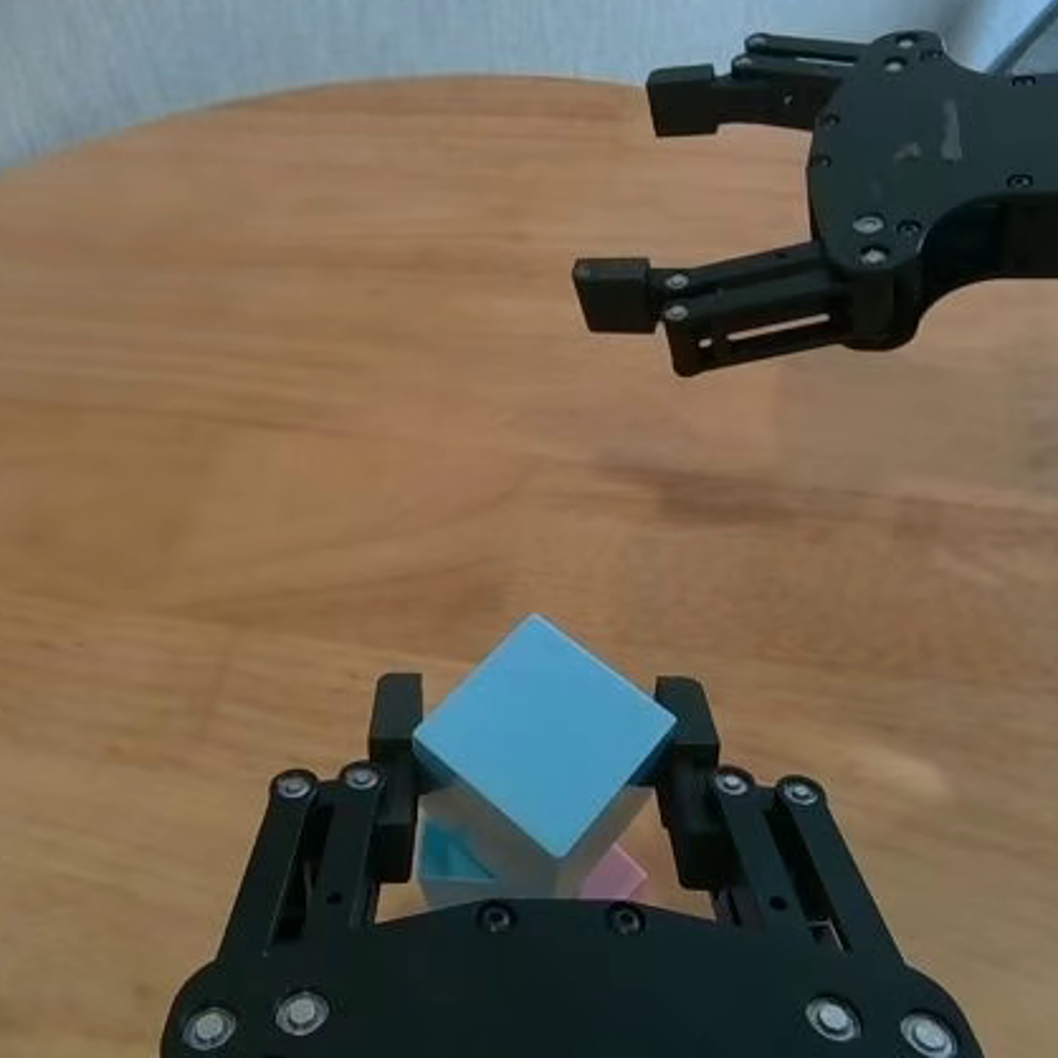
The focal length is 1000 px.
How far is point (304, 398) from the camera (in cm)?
34.8
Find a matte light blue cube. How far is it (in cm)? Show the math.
Position in the image: (535, 747)
Edges: (471, 842), (607, 669)
Apparent size = √((607 - 471)² + (842 - 669)²) = 220 px
True size ≈ 3.7 cm
Distance = focal length · true size / apparent size = 1000 · 3.7 / 220 = 16.8 cm
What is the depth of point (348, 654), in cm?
28.0
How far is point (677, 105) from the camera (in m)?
0.282
